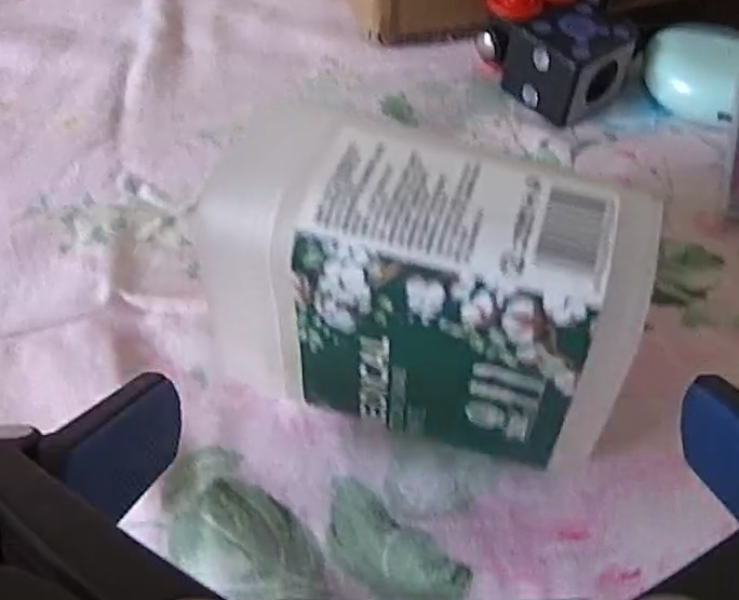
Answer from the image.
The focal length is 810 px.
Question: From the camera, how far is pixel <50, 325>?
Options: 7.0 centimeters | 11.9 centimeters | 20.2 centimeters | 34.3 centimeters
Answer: 20.2 centimeters

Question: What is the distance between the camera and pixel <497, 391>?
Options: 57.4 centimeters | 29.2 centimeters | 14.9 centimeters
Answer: 14.9 centimeters

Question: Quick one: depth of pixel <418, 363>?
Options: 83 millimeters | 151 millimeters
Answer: 151 millimeters

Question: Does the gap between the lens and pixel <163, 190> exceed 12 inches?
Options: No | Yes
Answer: No

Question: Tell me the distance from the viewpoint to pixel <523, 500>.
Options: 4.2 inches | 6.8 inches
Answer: 6.8 inches

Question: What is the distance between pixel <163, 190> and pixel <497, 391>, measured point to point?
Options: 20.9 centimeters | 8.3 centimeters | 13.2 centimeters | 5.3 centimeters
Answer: 13.2 centimeters

